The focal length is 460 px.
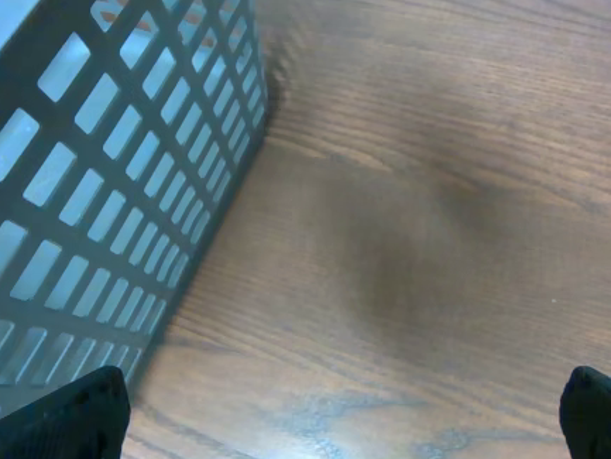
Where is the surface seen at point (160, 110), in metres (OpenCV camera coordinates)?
(-0.075, -0.062, 0.244)

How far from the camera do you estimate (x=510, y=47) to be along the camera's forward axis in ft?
1.41

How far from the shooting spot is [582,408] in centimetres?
8.3

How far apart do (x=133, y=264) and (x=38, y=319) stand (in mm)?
66

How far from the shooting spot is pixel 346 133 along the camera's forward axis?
42.2cm

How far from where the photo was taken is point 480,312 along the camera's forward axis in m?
0.35

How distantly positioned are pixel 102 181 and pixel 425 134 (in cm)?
28.5

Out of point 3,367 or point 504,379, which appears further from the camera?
point 504,379

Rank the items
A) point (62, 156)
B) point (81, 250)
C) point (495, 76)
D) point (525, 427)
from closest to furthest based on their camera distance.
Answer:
1. point (62, 156)
2. point (81, 250)
3. point (525, 427)
4. point (495, 76)

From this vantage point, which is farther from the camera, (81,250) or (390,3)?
(390,3)

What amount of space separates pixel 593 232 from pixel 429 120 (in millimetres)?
169

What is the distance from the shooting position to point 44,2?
160 mm

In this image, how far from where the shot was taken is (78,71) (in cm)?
18.6

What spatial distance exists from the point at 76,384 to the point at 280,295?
0.29 m

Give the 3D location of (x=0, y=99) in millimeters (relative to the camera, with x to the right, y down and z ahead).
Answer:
(-101, -43, 159)

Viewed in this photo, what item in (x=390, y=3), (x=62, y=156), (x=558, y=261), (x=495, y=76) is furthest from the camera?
(x=390, y=3)

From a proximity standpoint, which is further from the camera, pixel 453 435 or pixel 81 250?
pixel 453 435

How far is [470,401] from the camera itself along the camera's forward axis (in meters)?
0.33

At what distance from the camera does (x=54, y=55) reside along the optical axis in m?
0.17

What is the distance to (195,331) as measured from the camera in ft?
1.24

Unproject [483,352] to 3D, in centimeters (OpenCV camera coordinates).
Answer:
(13.5, 9.3, 33.8)

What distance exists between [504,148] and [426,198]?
8.5 cm

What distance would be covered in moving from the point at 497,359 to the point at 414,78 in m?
0.27
